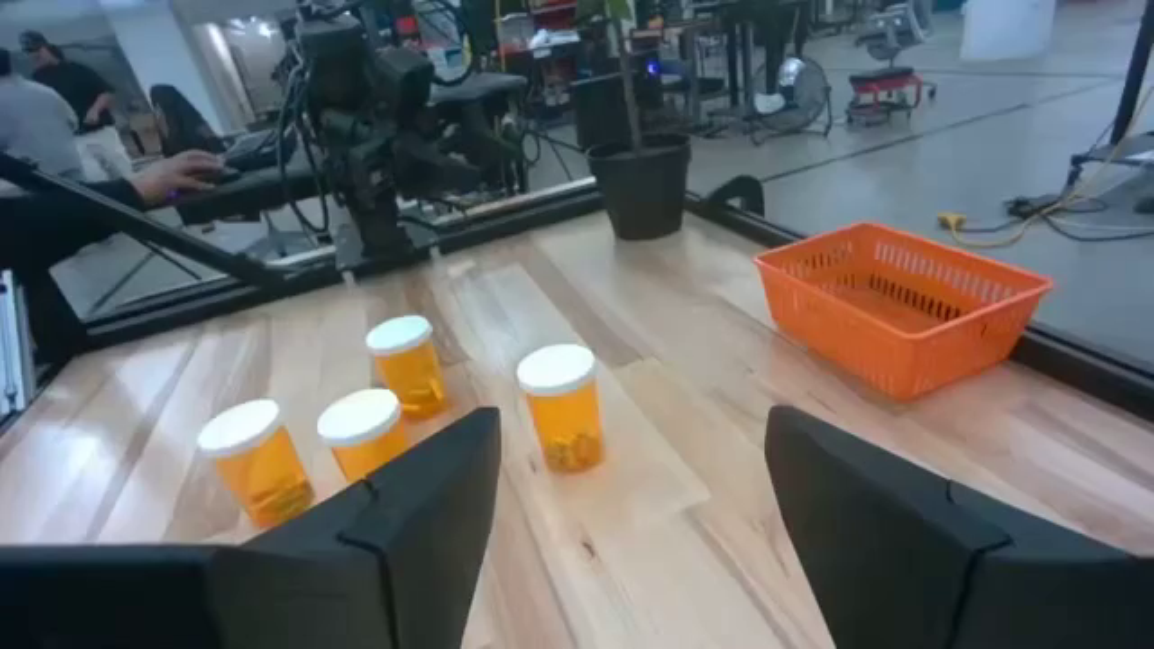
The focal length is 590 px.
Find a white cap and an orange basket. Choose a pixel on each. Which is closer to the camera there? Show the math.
White cap: at (554, 370), depth ≈ 33.3 cm
Orange basket: at (911, 309), depth ≈ 43.6 cm
Comparison: 33.3 < 43.6
Answer: white cap
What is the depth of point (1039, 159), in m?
2.98
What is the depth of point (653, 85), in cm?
497.1
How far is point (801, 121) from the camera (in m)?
4.25
